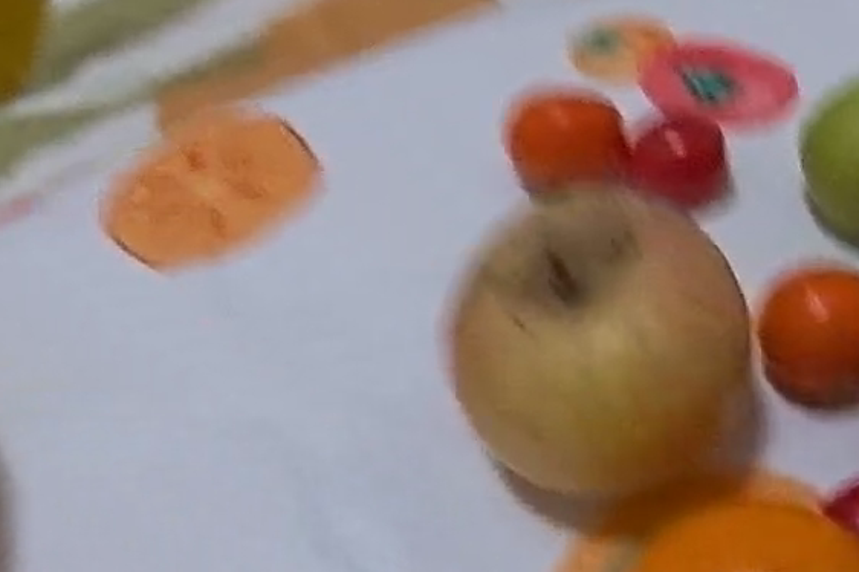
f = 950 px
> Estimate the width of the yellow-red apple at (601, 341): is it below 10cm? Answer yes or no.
yes
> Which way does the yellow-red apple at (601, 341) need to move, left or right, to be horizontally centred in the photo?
left
